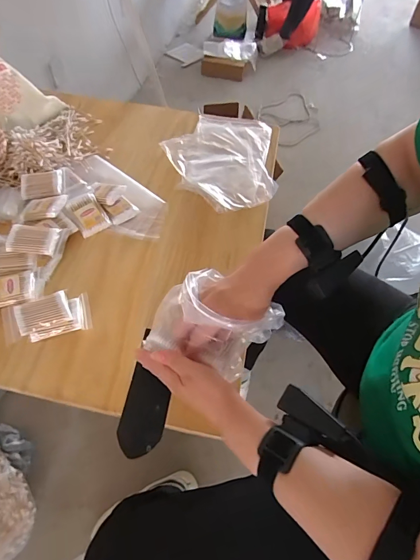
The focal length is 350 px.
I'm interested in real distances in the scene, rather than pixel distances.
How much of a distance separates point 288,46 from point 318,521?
265.4 centimetres

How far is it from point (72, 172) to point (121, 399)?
497mm

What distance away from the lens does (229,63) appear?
2.07m

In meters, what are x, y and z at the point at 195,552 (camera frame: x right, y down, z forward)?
(-0.019, 0.359, 0.462)

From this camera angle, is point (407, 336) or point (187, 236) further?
point (187, 236)

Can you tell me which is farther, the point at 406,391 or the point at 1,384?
the point at 1,384

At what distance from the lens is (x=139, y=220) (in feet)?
2.32

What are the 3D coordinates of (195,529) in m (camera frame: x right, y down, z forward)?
(-0.019, 0.345, 0.487)

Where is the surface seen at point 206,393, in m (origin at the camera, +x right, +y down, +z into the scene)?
(-0.004, 0.130, 0.401)

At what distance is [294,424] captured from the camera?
1.182 ft

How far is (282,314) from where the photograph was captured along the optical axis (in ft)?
1.47

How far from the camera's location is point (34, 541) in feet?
2.60

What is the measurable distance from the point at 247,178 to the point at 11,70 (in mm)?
594

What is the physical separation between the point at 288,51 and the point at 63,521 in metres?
2.64

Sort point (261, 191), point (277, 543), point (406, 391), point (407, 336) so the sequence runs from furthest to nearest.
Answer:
point (261, 191)
point (277, 543)
point (407, 336)
point (406, 391)

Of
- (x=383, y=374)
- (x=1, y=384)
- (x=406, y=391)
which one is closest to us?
(x=406, y=391)

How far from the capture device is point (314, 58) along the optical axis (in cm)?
226.8

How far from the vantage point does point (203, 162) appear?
0.79m

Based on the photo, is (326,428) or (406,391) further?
(326,428)

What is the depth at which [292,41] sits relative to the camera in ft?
7.32

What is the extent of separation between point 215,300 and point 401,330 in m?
0.25

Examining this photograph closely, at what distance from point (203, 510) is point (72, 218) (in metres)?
0.53

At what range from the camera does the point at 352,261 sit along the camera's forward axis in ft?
1.46
